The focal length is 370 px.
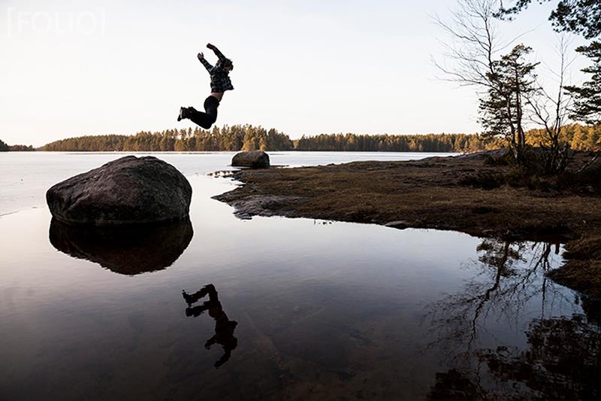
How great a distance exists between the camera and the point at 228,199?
16.2 metres

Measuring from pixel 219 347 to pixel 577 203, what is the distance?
13117mm

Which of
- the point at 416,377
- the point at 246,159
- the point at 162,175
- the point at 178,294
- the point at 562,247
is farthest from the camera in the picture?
the point at 246,159

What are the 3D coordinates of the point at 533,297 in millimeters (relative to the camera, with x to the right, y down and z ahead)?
(3361, 1401, 5312)

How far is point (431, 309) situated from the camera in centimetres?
495

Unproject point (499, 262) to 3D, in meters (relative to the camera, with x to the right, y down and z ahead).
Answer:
(3.80, 1.19, 6.99)

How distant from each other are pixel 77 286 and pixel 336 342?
430 cm

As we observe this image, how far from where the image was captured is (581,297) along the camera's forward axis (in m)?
5.27

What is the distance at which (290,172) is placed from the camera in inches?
1257

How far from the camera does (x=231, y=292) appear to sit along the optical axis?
5.54 metres

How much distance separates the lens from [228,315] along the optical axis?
475 centimetres

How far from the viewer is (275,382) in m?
3.31

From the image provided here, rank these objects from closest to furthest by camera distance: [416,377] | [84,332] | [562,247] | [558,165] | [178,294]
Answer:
[416,377] → [84,332] → [178,294] → [562,247] → [558,165]

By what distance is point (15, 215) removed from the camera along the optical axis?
12.5 metres

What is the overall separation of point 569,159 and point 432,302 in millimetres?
21588

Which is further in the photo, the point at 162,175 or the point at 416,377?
the point at 162,175

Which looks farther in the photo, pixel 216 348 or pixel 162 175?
pixel 162 175

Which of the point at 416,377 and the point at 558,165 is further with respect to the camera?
the point at 558,165

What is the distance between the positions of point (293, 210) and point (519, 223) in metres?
7.00

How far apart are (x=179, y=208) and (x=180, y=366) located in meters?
8.89

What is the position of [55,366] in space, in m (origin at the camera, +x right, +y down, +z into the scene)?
(-2.38, 1.62, 3.58)

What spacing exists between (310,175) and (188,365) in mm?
24163

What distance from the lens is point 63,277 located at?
6215mm
